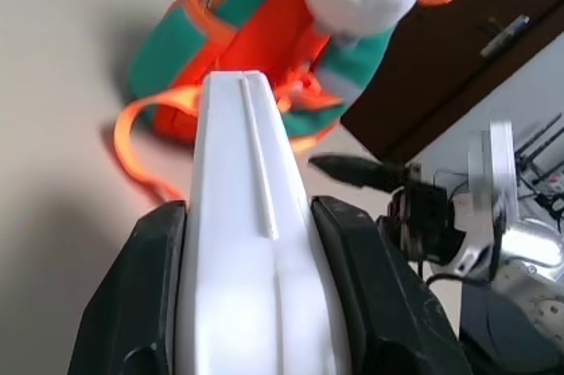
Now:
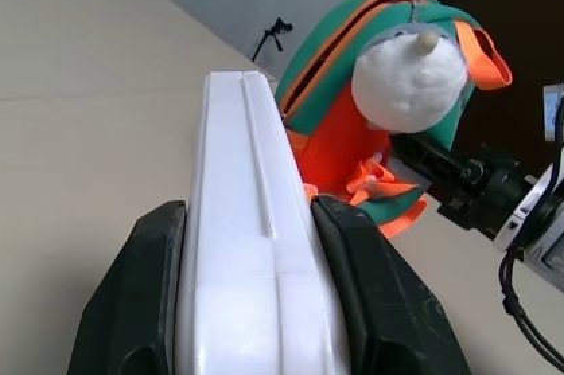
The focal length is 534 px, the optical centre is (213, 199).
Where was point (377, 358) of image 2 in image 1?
on the gripper
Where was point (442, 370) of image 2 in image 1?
on the gripper
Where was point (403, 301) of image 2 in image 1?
on the gripper
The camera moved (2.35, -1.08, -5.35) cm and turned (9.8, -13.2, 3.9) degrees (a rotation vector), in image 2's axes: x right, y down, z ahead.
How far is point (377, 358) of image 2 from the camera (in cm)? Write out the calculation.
Match in image 1: it moves with the camera, so can't triangulate
Depth ≈ 7.9 cm
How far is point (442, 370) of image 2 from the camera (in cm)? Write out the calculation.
Match in image 1: it moves with the camera, so can't triangulate
Depth ≈ 7.3 cm
